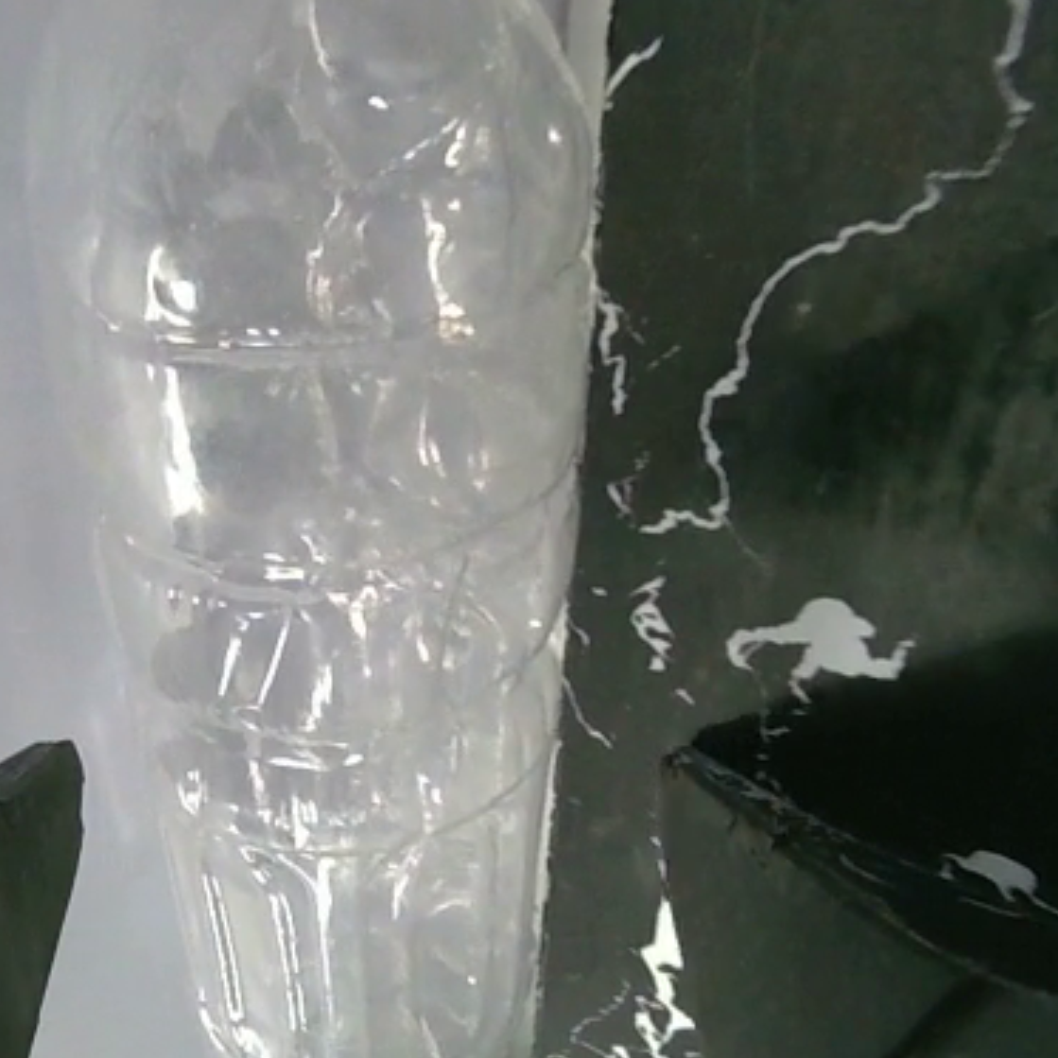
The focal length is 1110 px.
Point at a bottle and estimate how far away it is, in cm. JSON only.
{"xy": [310, 143], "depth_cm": 11.9}
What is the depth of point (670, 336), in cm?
12.3
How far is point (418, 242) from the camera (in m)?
0.123
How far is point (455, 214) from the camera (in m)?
0.122
